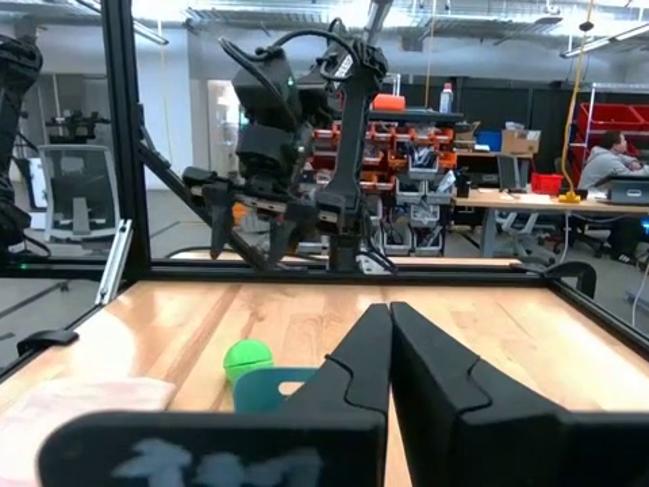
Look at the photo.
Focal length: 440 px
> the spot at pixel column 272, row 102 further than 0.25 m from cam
yep
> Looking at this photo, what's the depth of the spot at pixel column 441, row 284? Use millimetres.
764 mm
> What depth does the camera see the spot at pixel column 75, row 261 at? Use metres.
0.807 m
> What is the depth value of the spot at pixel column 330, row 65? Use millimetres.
659 mm
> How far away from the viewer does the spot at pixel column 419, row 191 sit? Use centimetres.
228.2 cm
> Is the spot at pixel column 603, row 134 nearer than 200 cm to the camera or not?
nope
